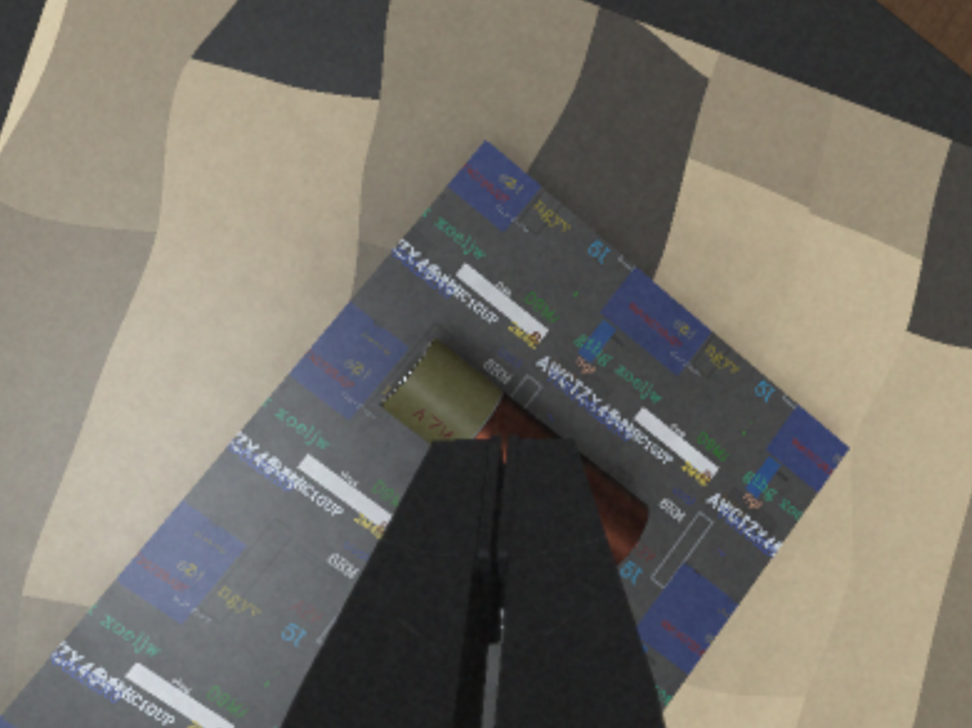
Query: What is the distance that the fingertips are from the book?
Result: about 13.5 cm
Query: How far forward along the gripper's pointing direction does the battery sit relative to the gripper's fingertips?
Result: about 8.1 cm
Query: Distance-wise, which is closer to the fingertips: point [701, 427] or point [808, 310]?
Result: point [701, 427]
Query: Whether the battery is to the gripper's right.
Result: no
